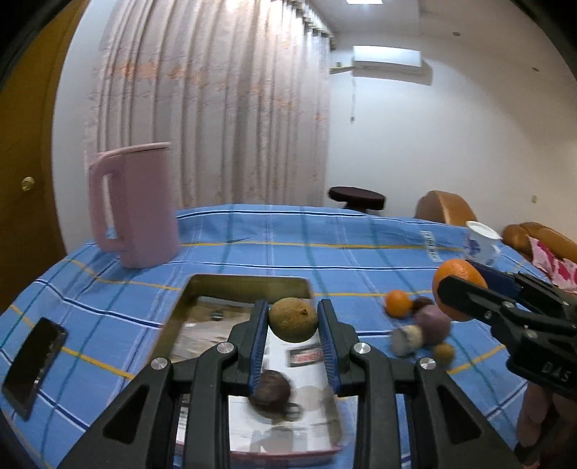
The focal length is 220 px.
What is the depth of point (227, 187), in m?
1.337
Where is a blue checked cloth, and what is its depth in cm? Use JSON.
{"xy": [113, 311], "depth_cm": 21.8}
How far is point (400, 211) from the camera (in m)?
2.452
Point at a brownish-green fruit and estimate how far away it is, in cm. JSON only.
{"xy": [293, 321], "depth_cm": 10.9}
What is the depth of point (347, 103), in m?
2.207
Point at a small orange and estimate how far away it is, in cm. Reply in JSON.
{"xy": [397, 303], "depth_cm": 26.3}
